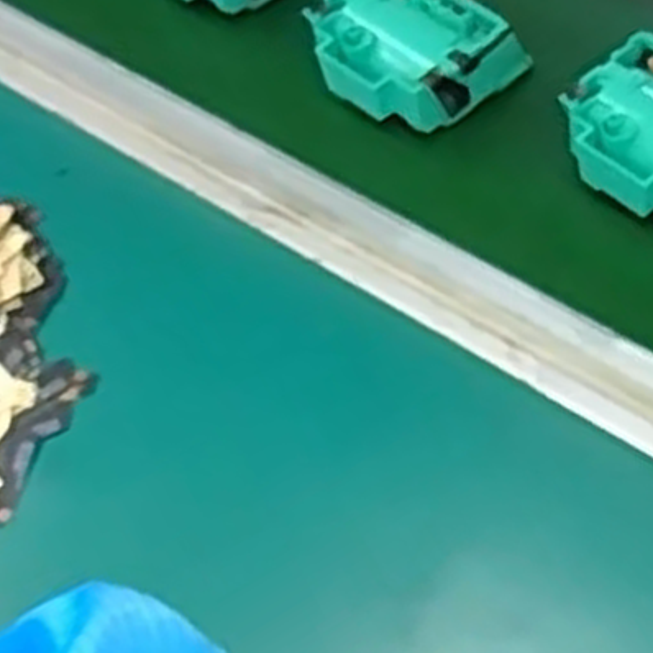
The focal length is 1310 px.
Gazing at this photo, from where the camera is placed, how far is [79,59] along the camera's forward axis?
0.64 meters

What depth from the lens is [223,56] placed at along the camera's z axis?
62.7 centimetres

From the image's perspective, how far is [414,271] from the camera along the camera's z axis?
51.9 centimetres

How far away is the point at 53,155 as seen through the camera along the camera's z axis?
0.58m

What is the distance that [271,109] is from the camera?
607 mm

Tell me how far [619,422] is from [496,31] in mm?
183

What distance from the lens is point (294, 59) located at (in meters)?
0.60

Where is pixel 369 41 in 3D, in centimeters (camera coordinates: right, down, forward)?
(1.8, -12.2, 55.8)

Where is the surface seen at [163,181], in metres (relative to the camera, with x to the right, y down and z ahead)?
(-0.068, -0.062, 0.567)

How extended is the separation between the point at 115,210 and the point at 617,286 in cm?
21.1

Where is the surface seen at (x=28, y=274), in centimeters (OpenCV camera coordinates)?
(-11.7, -2.2, 54.5)

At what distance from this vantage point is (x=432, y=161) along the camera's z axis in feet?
1.86

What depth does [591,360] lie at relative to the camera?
48.9cm

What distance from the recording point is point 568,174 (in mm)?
533
